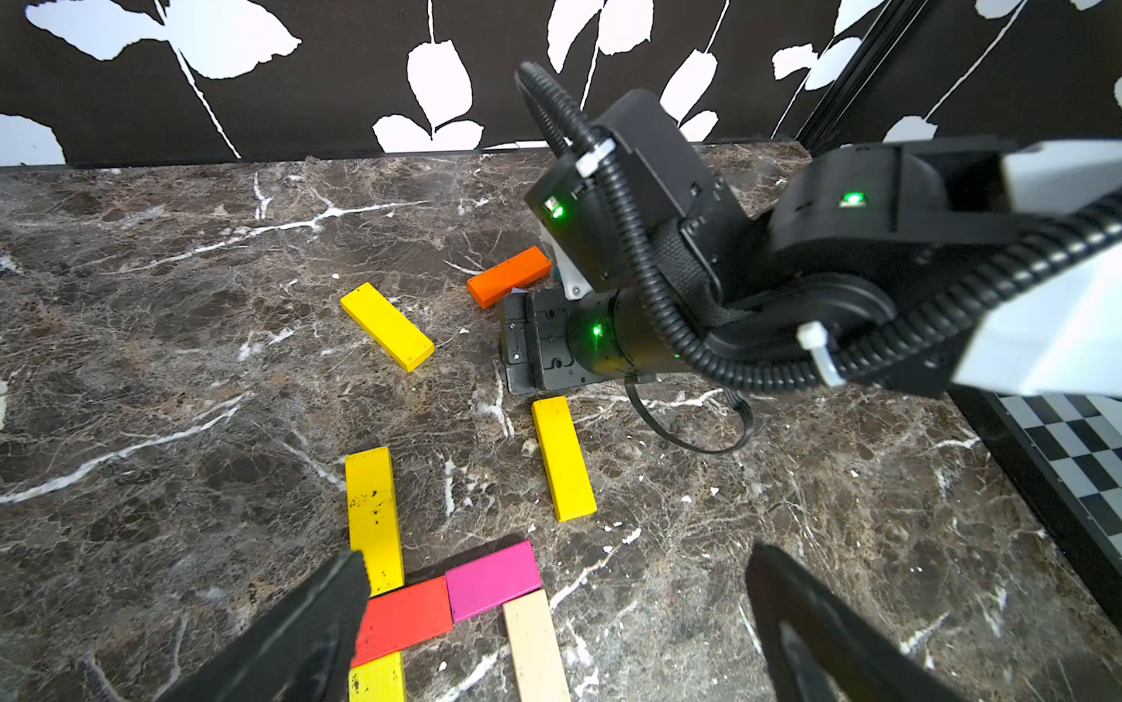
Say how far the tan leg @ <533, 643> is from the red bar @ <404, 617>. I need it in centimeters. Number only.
8.3
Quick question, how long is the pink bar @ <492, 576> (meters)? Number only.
0.059
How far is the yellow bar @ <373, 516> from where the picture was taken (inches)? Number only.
10.6
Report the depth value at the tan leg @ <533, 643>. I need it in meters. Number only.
0.250
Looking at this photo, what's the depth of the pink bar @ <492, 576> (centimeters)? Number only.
26.5
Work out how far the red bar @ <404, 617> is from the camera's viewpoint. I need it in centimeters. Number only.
24.5
